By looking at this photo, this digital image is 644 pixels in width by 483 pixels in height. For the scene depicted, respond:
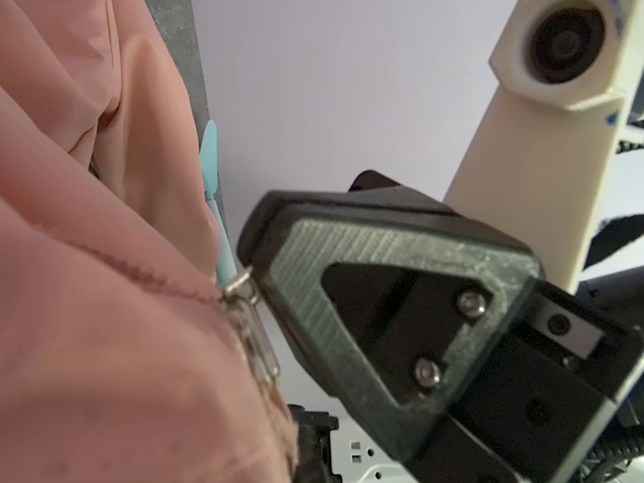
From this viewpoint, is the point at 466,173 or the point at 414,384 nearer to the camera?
the point at 414,384

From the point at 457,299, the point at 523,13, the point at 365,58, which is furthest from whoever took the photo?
the point at 365,58

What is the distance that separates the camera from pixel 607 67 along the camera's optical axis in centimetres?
13.5

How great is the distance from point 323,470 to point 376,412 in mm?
39

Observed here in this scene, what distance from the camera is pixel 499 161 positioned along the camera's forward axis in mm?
159

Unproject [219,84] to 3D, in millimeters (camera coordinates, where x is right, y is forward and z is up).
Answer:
(-160, 699, 227)

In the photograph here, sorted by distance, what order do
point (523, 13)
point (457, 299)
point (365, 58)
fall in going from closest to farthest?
point (457, 299) < point (523, 13) < point (365, 58)

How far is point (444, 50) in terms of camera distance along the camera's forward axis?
672 mm

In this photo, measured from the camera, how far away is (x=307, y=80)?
691 millimetres

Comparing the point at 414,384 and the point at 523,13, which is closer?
the point at 414,384

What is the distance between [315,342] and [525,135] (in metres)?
0.098

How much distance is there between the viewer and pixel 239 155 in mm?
717

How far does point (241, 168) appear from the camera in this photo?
2.366 ft

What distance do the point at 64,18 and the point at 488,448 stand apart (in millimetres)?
292

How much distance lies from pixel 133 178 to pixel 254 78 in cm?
39.3

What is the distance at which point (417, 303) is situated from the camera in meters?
0.132

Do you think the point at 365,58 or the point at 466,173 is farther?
the point at 365,58

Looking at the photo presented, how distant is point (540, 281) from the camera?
0.138 meters

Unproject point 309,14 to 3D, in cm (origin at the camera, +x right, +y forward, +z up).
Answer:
(-2.2, 67.4, 31.1)

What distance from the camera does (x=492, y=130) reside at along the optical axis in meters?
0.161

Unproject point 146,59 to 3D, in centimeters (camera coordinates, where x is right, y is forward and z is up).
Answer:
(-12.9, 32.3, 12.5)

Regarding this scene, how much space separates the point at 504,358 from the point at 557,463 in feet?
0.087

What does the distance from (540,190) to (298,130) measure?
0.582 m
